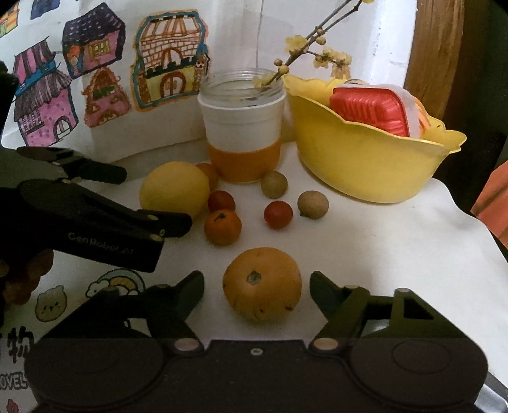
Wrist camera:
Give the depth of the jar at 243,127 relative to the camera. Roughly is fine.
About 20 cm.
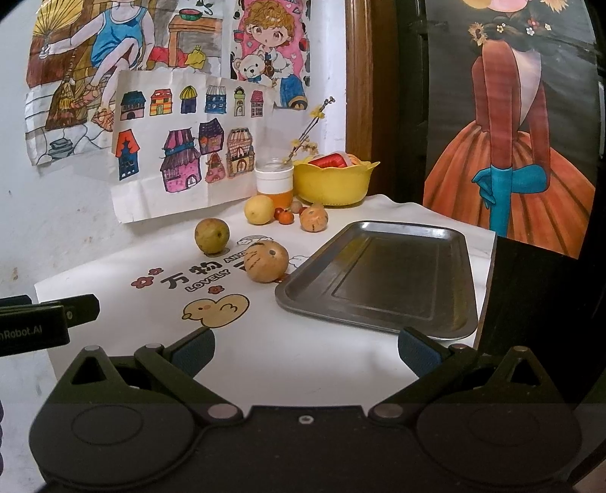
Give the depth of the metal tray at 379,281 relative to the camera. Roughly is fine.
About 33 cm.
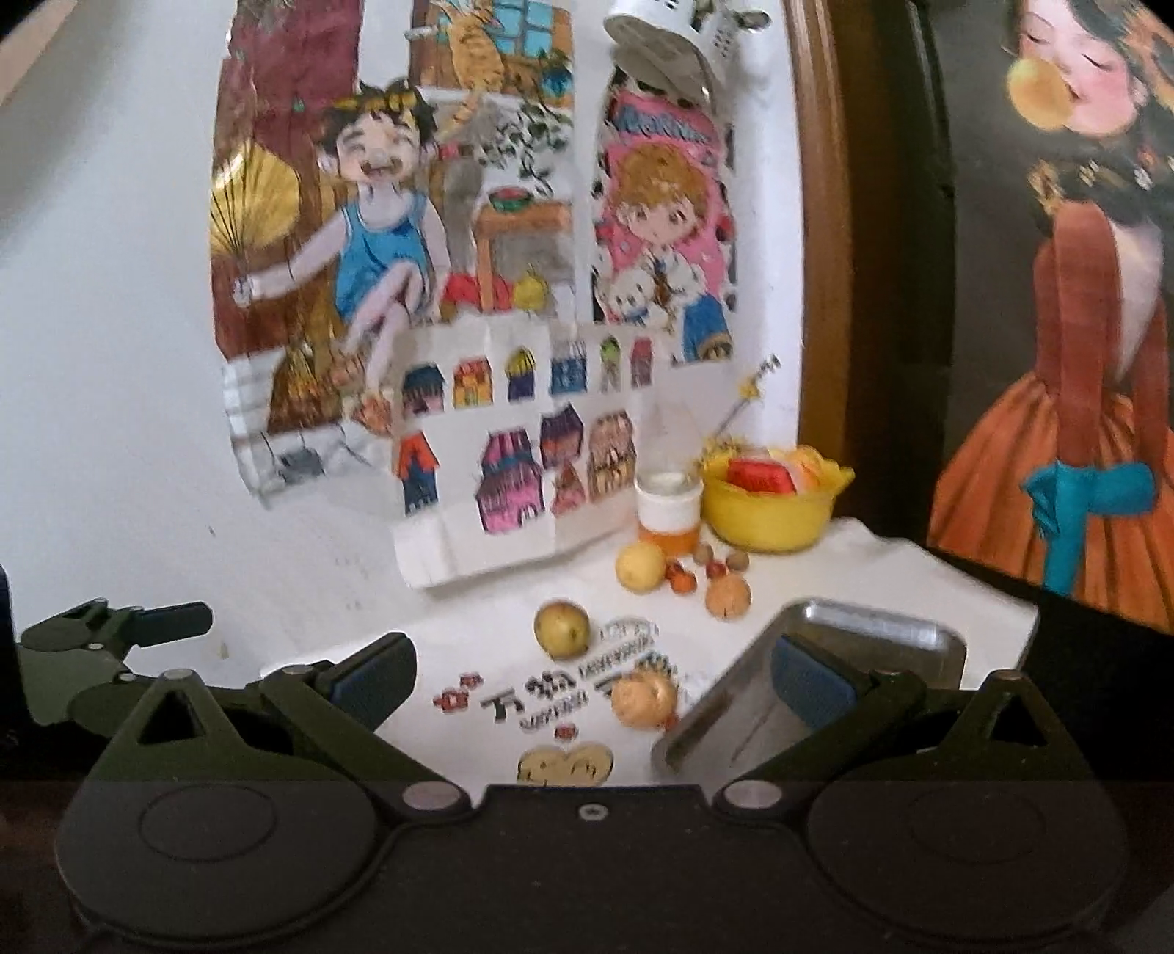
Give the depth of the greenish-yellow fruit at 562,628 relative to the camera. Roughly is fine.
About 48 cm.
